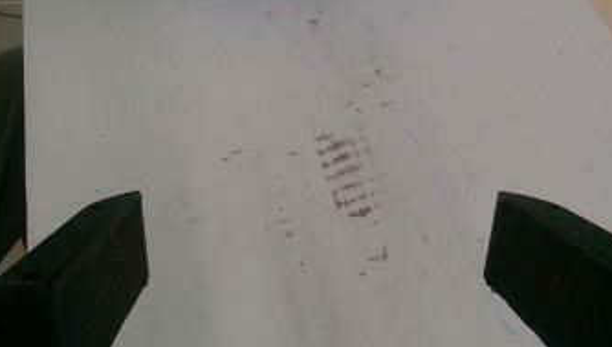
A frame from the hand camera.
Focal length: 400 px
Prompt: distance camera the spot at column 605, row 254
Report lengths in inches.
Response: roughly 2.8 inches

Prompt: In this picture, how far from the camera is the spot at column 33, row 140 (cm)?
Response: roughly 30.6 centimetres

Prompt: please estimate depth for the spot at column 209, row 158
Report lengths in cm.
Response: roughly 30.4 centimetres

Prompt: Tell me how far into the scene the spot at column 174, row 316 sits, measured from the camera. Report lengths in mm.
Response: roughly 257 millimetres

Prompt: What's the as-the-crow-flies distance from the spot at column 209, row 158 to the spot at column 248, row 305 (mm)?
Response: roughly 114 millimetres

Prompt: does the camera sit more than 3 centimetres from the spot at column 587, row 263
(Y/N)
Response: Y

